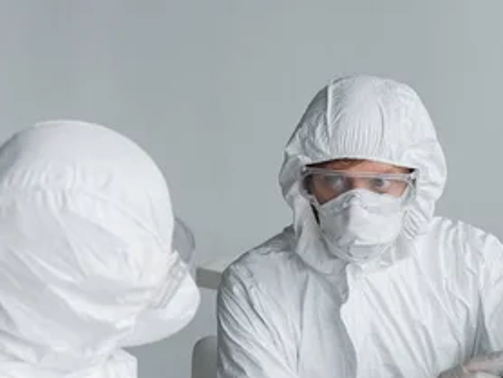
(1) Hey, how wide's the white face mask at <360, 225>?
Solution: 0.3 ft
